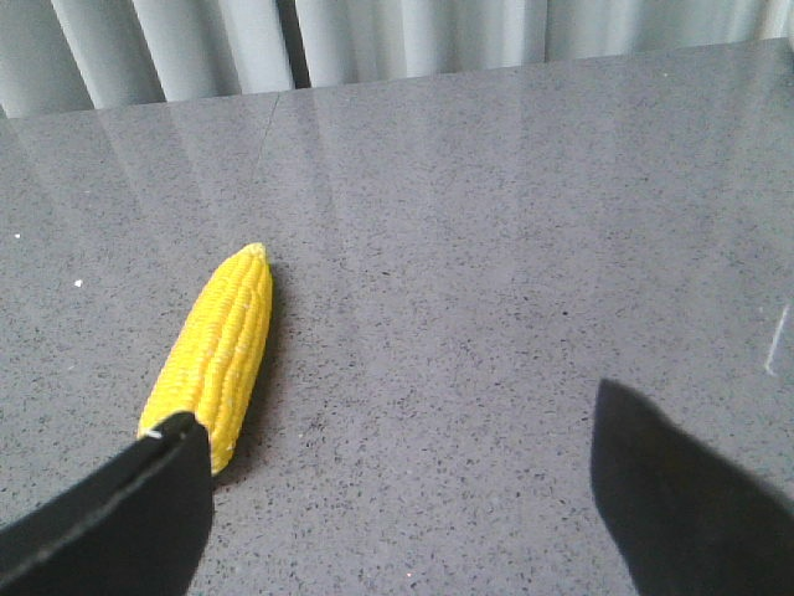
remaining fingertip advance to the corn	0.175 m
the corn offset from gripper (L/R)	0.098 m left
